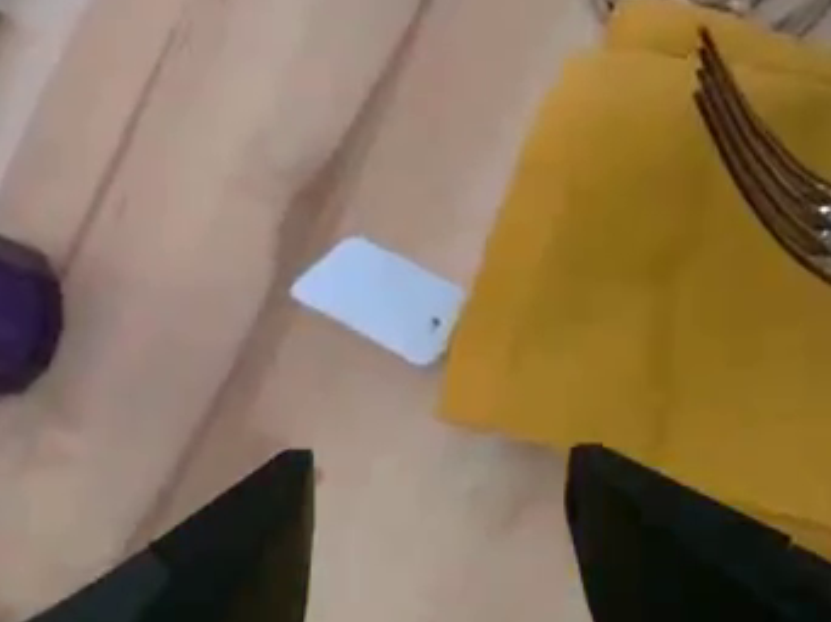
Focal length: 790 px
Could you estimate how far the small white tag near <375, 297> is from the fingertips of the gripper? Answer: approximately 14.5 centimeters
